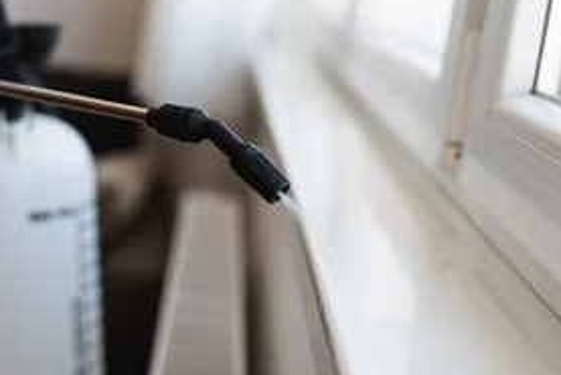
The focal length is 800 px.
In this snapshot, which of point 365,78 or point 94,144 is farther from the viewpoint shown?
point 94,144

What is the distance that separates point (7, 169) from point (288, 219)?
12.9 inches

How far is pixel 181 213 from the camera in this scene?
3.62ft

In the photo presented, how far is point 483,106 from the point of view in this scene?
45 centimetres

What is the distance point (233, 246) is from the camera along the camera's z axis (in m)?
0.96

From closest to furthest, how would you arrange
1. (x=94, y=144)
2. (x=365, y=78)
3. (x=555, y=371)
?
(x=555, y=371) < (x=365, y=78) < (x=94, y=144)

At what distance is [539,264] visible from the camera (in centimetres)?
38

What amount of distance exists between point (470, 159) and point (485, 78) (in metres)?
0.05

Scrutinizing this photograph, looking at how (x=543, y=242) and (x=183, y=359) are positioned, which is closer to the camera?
(x=543, y=242)

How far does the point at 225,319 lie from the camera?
760 millimetres

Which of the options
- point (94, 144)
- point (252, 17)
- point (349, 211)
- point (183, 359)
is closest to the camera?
point (349, 211)

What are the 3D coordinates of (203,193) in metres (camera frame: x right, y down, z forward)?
(-0.12, 0.01, 1.27)

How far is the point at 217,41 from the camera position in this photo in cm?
123

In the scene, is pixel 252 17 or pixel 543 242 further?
pixel 252 17

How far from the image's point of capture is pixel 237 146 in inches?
16.5

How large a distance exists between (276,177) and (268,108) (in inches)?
17.5

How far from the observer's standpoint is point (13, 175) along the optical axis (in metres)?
0.74

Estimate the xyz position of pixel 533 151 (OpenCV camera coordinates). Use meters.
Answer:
(0.11, -0.02, 0.37)

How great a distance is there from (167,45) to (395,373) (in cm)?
95

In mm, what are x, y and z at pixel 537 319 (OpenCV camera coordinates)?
(124, 63, 406)

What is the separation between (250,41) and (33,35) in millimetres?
509

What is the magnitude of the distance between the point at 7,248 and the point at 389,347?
0.49 metres

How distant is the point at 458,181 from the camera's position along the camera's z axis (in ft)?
1.57
